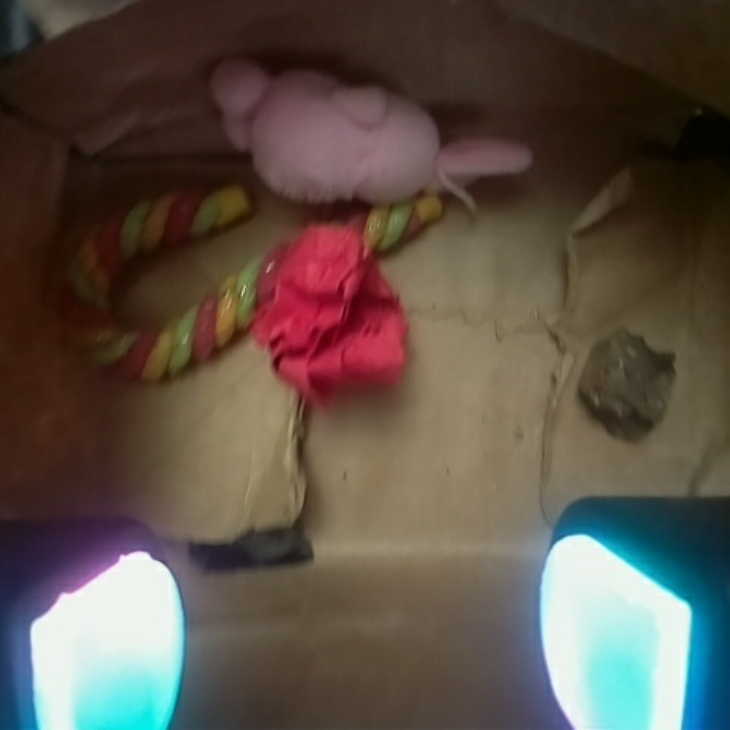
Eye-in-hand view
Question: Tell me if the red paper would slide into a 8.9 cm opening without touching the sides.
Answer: Yes.

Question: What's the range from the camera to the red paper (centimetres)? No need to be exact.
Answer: 16 cm.

